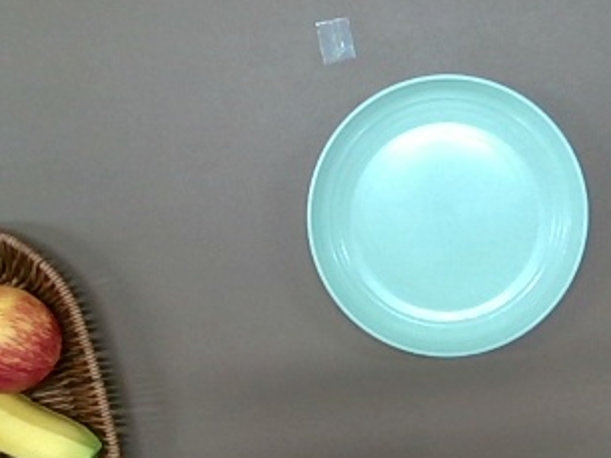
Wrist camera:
Operator: If you stretched a string from pixel x=130, y=241 straight to the small paper scrap near x=336, y=37, how long would it be (cm)? Just the number.
Robot: 21
Operator: How far does the camera sit from the small paper scrap near x=336, y=37 (cm)? Just the number.
Robot: 57
Operator: how about pixel x=130, y=241, is it farther than 30 centimetres from the camera
Reply YES or NO.
Robot: YES
